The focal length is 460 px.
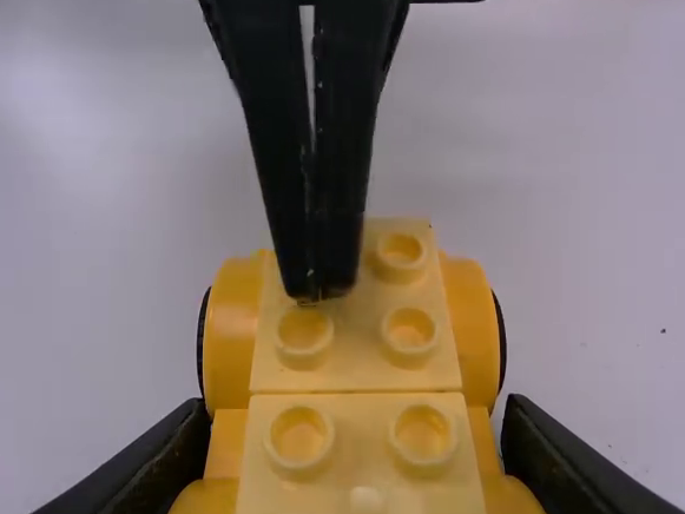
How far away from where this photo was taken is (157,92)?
20.5cm

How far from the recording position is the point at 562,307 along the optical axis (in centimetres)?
12.9

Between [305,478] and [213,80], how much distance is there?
193 mm

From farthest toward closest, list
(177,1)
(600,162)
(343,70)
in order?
(177,1), (600,162), (343,70)

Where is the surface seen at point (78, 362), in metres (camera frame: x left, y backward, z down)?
(0.066, -0.117, 0.026)

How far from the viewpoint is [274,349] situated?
0.08 meters

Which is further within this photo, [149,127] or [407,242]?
[149,127]

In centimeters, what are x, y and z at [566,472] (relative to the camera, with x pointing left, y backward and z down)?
(-3.2, -6.5, 3.1)

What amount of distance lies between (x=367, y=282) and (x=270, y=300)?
1.8 cm

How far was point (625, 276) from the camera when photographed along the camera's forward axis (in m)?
0.14

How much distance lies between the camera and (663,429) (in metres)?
0.10

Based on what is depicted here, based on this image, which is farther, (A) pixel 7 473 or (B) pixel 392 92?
(B) pixel 392 92

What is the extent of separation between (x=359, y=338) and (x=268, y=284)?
0.81 inches

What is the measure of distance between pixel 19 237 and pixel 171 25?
0.16 meters

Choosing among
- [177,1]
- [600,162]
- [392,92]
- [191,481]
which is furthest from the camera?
[177,1]

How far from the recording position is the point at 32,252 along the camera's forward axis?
14.1 centimetres

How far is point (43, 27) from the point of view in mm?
248

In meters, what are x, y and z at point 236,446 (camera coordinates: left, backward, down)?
(0.019, -0.082, 0.033)

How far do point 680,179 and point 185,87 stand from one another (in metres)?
0.21

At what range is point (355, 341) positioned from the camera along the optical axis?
0.08m

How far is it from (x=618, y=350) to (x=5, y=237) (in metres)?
0.18

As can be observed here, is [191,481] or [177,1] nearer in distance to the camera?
[191,481]

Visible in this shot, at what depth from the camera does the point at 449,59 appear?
230 mm
